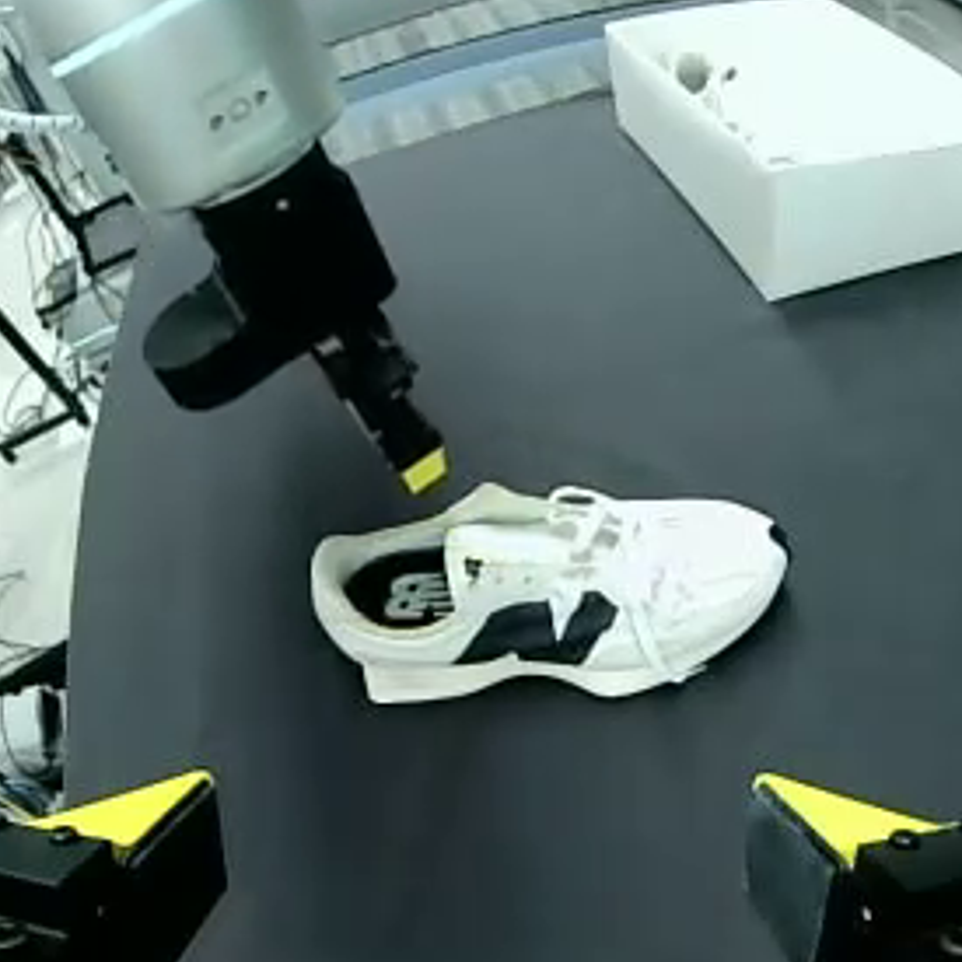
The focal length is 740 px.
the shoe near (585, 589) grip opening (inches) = 4.2
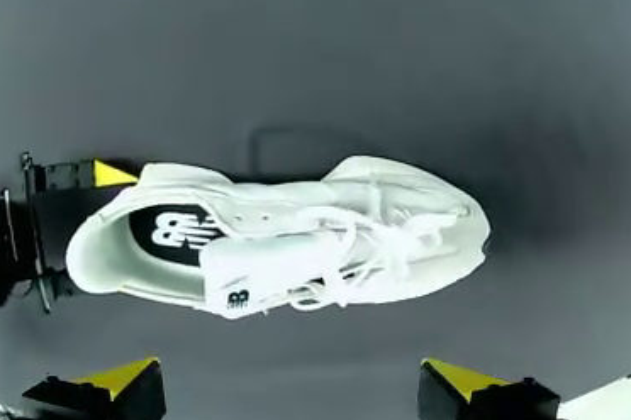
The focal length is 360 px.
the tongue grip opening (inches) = 1.4
